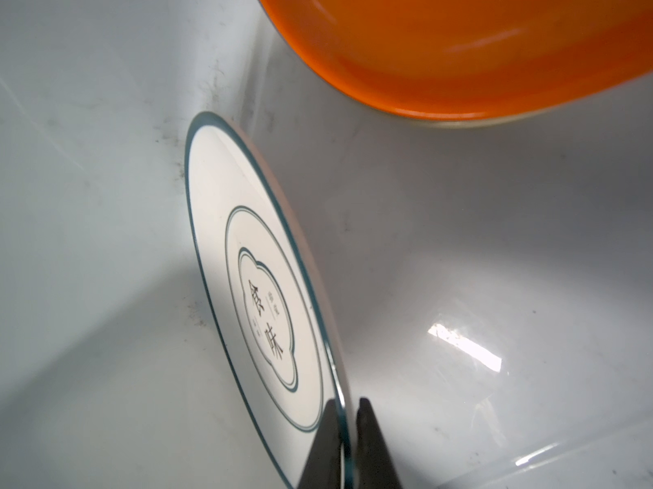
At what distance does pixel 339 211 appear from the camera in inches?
5.02

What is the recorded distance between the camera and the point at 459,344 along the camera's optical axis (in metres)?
0.113

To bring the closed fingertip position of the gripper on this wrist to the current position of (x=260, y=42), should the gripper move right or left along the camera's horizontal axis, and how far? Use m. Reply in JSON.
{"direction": "left", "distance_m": 0.033}

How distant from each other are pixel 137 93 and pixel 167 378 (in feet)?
0.604

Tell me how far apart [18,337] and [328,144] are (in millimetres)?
195

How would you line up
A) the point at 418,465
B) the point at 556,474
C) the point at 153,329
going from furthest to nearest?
the point at 153,329 > the point at 418,465 > the point at 556,474

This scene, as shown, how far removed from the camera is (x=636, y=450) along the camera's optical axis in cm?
8.6

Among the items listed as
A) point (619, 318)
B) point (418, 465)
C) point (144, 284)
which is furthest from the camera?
point (144, 284)

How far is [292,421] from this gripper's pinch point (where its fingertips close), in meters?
0.060

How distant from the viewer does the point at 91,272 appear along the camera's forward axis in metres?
0.172

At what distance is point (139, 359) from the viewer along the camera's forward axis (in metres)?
0.217

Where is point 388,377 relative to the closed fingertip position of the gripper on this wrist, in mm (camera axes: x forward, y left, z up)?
(50, -28, -12)

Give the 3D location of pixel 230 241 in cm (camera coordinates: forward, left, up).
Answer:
(14.4, 4.8, 0.1)

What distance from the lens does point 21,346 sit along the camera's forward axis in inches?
6.49

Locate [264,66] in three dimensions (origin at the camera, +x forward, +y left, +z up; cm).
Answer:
(12.8, 2.7, 7.4)

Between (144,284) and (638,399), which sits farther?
(144,284)

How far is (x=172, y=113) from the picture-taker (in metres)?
0.153

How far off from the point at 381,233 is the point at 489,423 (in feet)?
0.306

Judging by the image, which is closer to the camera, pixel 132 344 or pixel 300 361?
pixel 300 361

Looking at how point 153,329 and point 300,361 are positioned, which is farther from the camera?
point 153,329

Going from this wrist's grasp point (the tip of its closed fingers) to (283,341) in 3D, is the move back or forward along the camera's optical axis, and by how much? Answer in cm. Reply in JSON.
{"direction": "forward", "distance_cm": 3.6}

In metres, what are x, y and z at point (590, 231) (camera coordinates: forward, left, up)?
(0.078, -0.079, 0.004)

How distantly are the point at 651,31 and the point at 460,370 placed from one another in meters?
0.113

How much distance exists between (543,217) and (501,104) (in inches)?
1.81

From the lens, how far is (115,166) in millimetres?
149

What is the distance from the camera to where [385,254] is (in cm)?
12.0

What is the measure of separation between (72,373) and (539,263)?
271 millimetres
